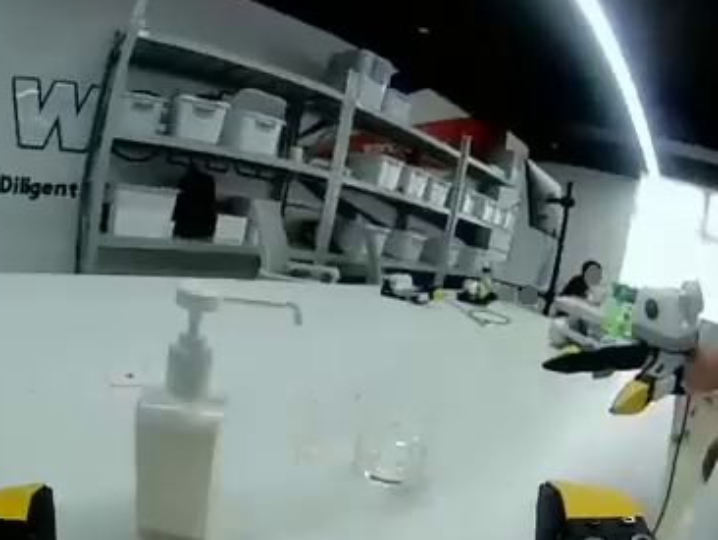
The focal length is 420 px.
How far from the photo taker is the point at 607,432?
2.011ft

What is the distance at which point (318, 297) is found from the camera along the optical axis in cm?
121.8

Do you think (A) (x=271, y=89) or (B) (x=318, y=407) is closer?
(B) (x=318, y=407)

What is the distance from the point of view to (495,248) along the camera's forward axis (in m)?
4.824

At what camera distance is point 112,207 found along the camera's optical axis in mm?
2109

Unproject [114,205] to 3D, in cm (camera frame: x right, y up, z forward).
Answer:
(-141.1, 41.3, 211.6)

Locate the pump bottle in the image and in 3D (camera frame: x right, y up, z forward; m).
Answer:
[179,436], at (-0.110, -0.103, 0.225)

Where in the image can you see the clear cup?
(393, 450)

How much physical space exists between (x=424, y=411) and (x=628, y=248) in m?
5.426

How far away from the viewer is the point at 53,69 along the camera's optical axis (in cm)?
202.6

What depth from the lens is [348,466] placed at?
0.405 m

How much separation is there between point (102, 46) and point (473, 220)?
3.678 m

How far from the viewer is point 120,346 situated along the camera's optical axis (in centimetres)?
55.6

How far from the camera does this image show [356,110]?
9.590ft

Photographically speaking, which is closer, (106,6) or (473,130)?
(106,6)

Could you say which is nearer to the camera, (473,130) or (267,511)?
(267,511)

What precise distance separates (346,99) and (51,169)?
2.090 m

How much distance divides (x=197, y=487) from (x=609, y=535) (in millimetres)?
246

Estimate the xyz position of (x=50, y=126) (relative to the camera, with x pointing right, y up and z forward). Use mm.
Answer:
(-2031, 1049, 2126)
